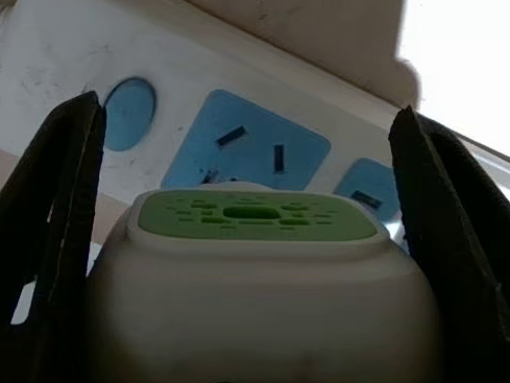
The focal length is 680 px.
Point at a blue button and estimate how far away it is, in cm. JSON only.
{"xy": [130, 114], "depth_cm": 20.1}
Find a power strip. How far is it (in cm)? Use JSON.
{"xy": [63, 33], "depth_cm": 19.6}
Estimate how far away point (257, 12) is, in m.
0.211
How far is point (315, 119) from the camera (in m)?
0.200
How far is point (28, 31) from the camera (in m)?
0.196
